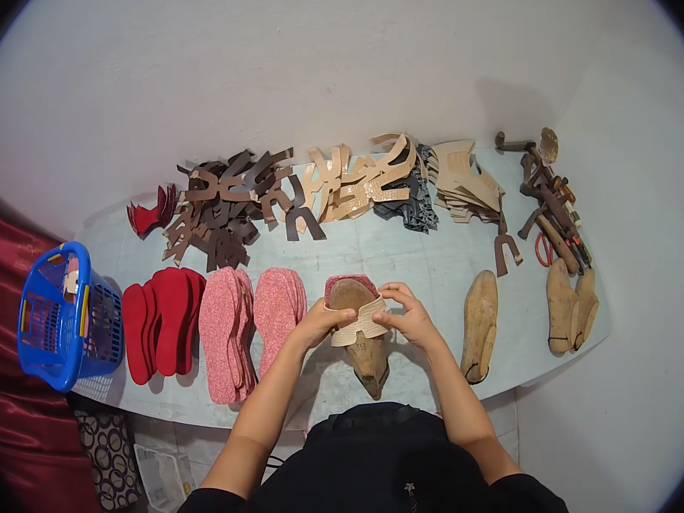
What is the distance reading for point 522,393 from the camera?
3.160 ft

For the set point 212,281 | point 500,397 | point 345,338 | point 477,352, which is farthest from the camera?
point 500,397

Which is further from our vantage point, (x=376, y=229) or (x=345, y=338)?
(x=376, y=229)

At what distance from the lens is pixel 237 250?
2.017 ft

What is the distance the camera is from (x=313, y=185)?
0.69 m

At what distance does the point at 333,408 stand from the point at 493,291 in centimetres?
42.6

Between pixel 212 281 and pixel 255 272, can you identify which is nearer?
pixel 212 281

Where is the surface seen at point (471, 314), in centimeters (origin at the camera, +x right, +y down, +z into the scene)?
(27.6, 12.3, 50.5)

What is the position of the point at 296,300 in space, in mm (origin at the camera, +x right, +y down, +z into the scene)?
(-95, 93, 545)

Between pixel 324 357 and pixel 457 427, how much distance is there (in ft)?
0.99

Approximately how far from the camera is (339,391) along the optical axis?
1.612ft

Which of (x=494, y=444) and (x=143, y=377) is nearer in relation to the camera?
(x=494, y=444)

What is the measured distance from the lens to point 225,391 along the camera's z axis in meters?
0.42

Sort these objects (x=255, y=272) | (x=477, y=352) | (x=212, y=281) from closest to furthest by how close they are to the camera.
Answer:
(x=477, y=352)
(x=212, y=281)
(x=255, y=272)

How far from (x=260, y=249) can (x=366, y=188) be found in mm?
301

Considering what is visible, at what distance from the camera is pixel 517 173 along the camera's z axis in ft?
2.27

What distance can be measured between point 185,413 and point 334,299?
485 mm

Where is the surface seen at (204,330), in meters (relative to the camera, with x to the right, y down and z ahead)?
(-0.283, 0.152, 0.474)

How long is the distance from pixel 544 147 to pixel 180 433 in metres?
2.02

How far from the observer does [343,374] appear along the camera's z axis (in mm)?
504

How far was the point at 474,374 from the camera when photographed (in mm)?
435

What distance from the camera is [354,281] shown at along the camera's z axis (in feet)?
1.24

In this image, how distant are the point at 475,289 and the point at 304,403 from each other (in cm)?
44.2
